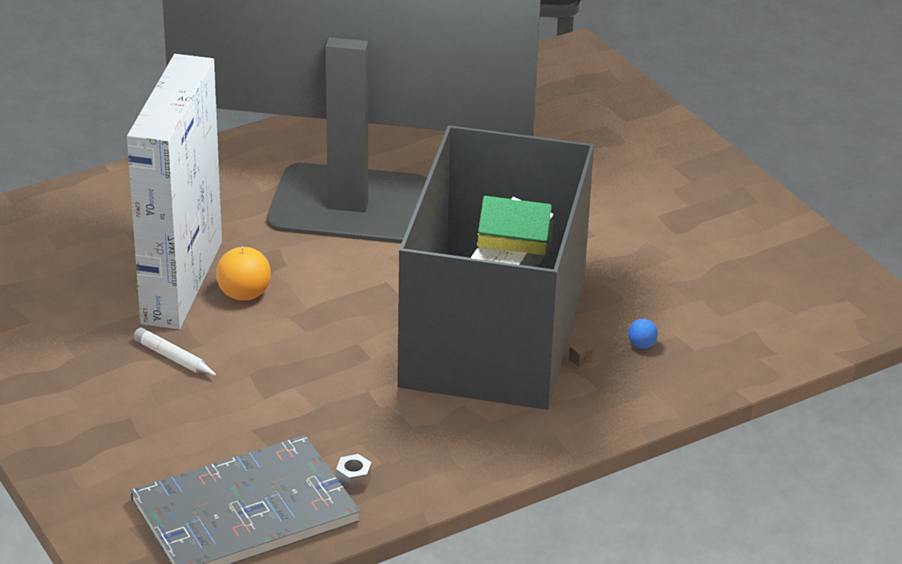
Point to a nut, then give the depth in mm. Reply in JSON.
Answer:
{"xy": [356, 467], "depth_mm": 2830}

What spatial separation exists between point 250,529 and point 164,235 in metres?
0.457

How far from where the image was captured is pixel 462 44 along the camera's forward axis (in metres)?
3.122

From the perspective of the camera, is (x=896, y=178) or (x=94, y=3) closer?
(x=896, y=178)

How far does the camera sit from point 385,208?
3.287m

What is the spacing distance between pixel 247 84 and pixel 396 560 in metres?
1.013

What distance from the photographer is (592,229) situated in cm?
327.3

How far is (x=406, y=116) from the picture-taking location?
3203 millimetres

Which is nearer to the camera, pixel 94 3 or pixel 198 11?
pixel 198 11

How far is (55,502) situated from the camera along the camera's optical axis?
109.30 inches

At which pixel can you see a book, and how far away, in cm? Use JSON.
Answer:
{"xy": [245, 505], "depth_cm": 275.5}

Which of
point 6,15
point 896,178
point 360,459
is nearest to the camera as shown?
point 360,459

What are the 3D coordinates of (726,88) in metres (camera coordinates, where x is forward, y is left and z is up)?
(5.134, -0.622, 0.436)

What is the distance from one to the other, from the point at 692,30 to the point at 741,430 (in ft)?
4.792

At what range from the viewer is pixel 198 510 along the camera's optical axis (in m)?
2.745

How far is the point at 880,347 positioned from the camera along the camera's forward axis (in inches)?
120.65

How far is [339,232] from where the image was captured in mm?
3238

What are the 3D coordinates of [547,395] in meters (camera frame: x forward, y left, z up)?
(2.927, -0.125, -0.145)

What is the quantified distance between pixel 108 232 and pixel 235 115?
178.0 centimetres
